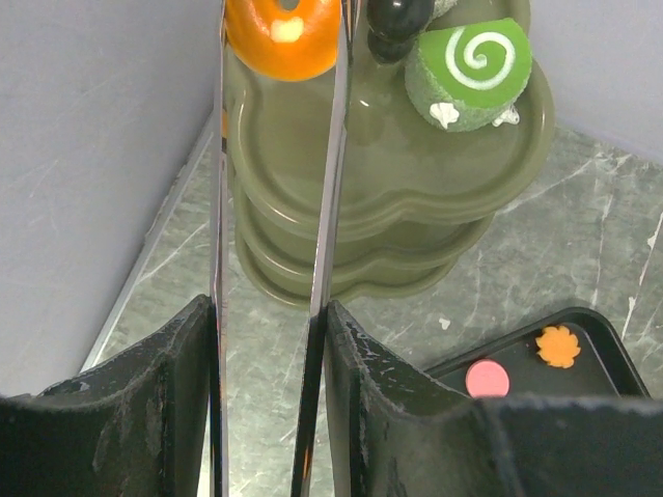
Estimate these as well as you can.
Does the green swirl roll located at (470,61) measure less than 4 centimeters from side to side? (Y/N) N
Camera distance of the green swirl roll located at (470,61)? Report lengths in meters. 0.224 meters
